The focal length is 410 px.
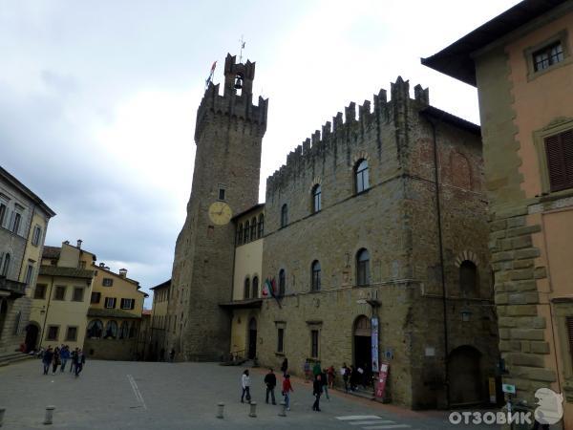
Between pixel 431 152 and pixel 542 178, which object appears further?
pixel 431 152

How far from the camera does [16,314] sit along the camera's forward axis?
92.8 feet

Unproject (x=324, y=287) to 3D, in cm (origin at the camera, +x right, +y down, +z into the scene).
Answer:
(198, 379, 2167)

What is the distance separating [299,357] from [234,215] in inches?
612

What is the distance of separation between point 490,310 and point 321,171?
11136mm

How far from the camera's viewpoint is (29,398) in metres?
14.1

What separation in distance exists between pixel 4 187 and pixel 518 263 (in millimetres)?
27158

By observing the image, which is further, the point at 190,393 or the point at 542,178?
the point at 190,393

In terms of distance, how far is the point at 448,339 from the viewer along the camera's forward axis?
16516 millimetres

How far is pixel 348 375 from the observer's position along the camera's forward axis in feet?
59.2

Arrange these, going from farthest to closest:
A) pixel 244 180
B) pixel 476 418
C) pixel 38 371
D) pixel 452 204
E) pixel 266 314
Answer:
1. pixel 244 180
2. pixel 266 314
3. pixel 38 371
4. pixel 452 204
5. pixel 476 418

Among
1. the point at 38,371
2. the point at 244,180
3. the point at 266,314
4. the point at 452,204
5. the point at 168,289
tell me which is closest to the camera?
the point at 452,204

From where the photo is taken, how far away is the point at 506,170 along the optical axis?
413 inches

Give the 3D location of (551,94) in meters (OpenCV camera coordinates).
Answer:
(6.31, -2.87, 9.82)

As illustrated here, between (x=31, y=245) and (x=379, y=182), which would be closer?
(x=379, y=182)

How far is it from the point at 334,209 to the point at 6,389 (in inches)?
636

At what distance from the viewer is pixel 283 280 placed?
86.3 ft

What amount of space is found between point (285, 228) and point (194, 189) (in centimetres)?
1354

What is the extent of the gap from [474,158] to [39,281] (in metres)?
35.7

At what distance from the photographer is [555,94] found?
976cm

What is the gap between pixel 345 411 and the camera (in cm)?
1444

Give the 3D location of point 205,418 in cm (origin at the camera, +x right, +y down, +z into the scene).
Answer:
(-240, 604, 1228)

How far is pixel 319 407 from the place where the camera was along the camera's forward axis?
579 inches
